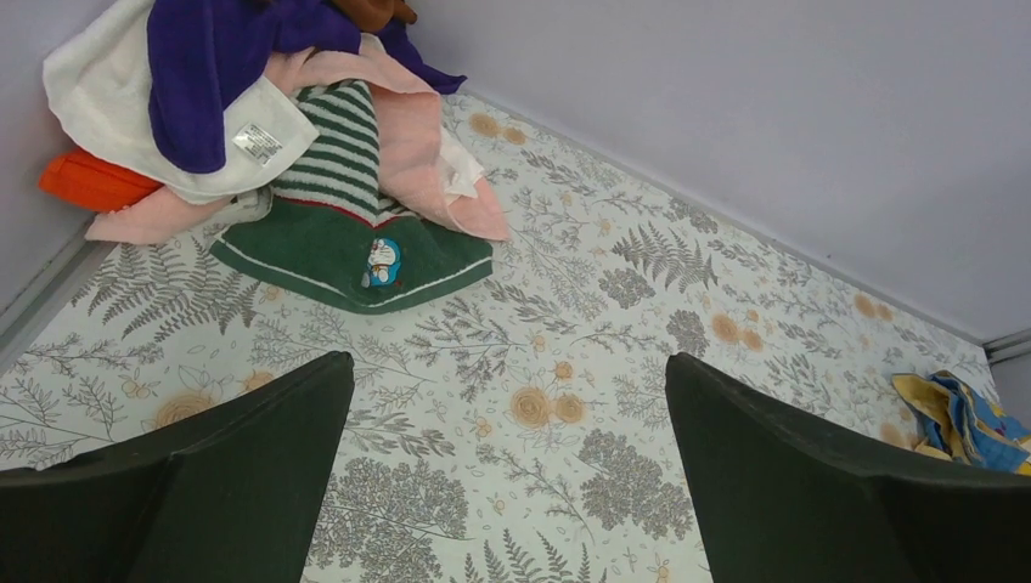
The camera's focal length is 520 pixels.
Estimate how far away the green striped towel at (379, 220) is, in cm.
45.9
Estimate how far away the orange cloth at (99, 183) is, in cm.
37.7
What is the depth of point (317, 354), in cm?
44.1
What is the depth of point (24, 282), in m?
0.39
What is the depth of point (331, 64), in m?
0.47
